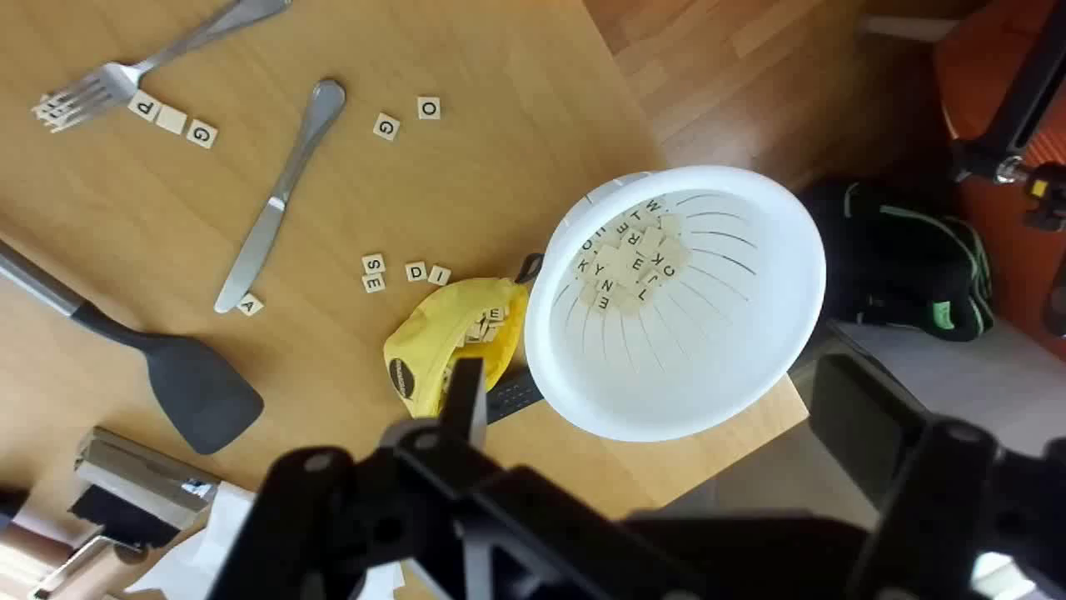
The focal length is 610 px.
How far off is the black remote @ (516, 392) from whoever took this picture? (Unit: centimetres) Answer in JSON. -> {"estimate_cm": 69.3}
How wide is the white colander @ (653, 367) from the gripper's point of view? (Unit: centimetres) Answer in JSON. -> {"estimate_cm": 26.5}
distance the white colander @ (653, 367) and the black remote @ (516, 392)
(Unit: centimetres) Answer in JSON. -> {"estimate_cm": 16.3}
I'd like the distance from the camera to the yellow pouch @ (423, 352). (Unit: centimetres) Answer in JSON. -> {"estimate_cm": 61.4}
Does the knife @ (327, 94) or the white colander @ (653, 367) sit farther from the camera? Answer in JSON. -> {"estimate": "white colander"}
